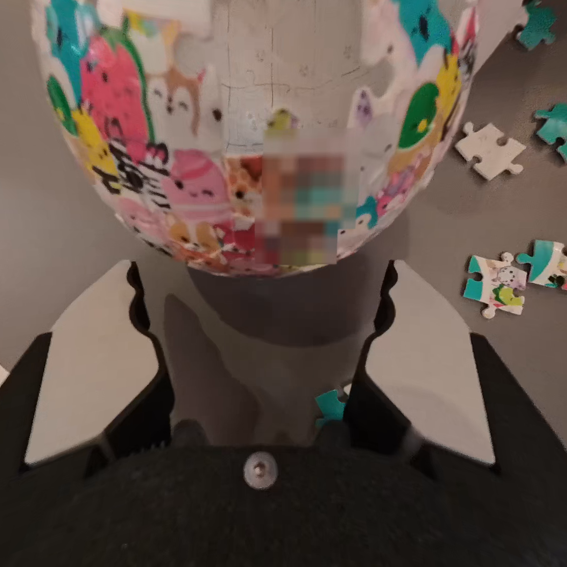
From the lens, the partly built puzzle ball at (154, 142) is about 5.3 cm away.
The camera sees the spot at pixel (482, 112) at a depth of 17.5 cm.
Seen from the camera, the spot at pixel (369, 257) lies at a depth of 16.6 cm.
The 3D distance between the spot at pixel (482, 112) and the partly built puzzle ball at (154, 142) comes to 20.2 cm.
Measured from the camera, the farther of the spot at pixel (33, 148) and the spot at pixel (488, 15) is the spot at pixel (33, 148).
